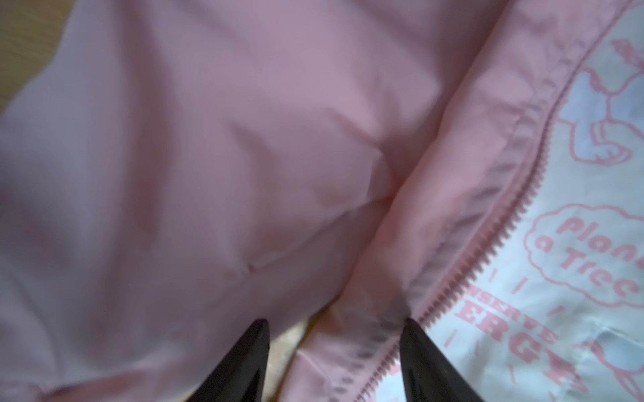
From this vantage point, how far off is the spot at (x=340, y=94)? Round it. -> 4in
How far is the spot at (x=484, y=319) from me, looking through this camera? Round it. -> 4in
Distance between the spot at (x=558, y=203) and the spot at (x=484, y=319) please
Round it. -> 2in
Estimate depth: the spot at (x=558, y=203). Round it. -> 4in
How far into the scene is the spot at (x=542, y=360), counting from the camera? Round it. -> 4in
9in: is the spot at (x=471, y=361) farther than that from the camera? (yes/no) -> no
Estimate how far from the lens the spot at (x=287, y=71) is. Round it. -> 4in
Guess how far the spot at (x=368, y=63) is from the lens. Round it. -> 4in
